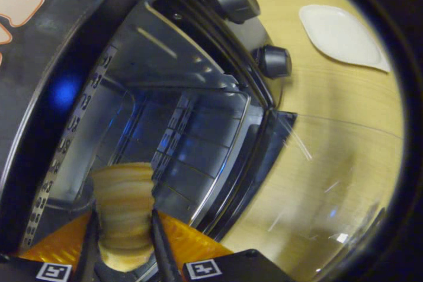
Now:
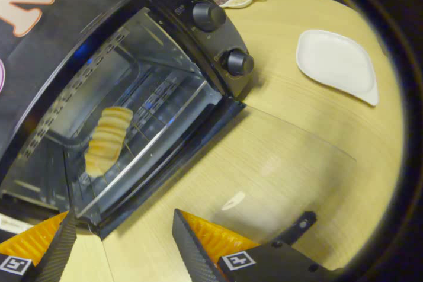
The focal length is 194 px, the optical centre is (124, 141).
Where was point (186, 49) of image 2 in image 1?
[218, 54]
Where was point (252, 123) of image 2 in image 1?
[304, 134]
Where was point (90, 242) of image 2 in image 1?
out of view
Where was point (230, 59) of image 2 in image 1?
[268, 59]
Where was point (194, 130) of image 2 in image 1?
[247, 165]
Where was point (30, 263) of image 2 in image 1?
on the gripper
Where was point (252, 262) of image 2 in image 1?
on the gripper
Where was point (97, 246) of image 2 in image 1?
out of view
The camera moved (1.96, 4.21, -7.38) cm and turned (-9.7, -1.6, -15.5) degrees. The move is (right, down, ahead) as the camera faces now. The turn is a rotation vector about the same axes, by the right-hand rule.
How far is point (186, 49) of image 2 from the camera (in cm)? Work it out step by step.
In image 1: (218, 54)
Lens distortion: too large to triangulate
Estimated depth ≈ 15.9 cm
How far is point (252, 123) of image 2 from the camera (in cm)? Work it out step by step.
In image 1: (304, 134)
Lens distortion: too large to triangulate
Estimated depth ≈ 19.6 cm
